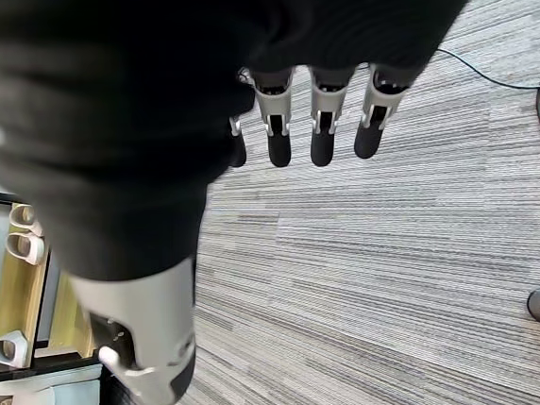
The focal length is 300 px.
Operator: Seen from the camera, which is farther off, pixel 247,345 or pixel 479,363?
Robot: pixel 247,345
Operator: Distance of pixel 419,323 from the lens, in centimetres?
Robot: 58.5
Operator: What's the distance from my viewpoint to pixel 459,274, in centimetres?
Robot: 56.0
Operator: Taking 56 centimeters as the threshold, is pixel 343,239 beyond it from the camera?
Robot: yes
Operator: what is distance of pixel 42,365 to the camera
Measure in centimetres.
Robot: 88.2
